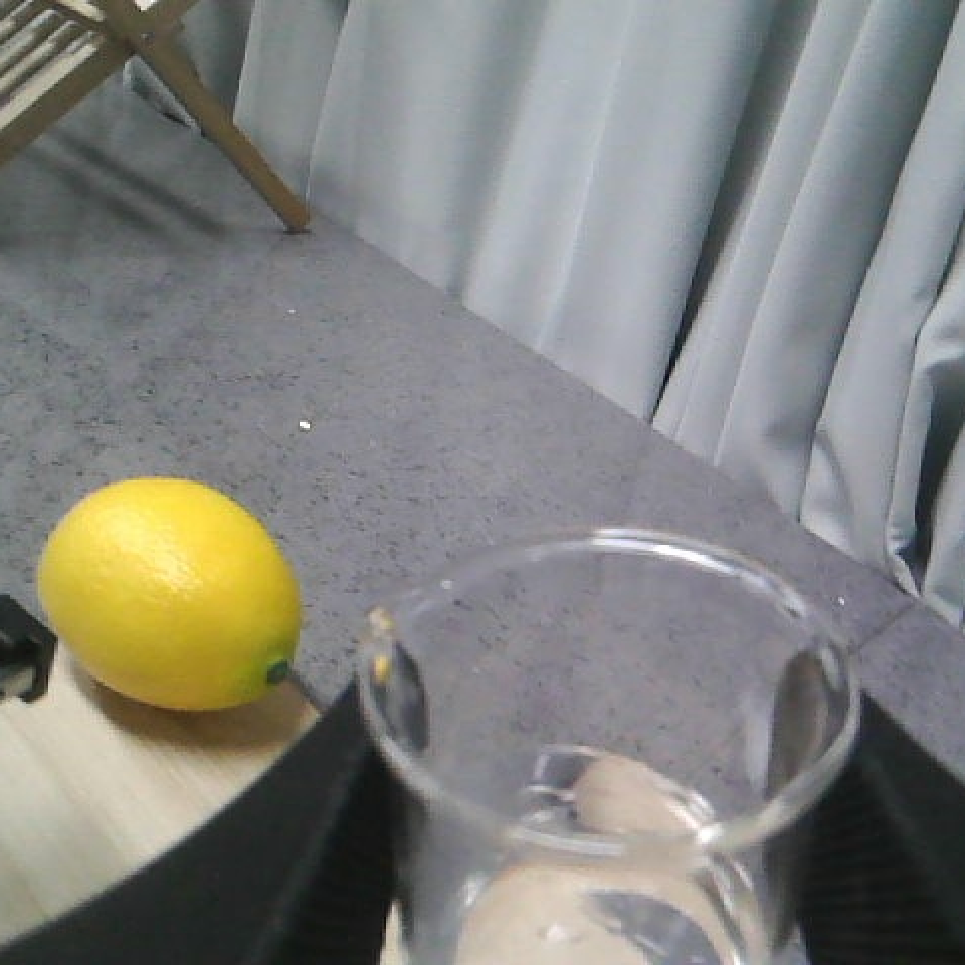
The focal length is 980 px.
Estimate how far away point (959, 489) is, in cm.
52.2
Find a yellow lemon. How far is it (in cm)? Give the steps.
Location: (169, 592)
Edges: (169, 479), (169, 706)
Apparent span = 706 - 479 = 227 px
Real span ≈ 6.9 cm
Depth = focal length × real span / apparent span = 980 × 6.9 / 227 = 29.8 cm
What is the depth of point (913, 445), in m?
0.525
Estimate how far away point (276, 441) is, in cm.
50.0
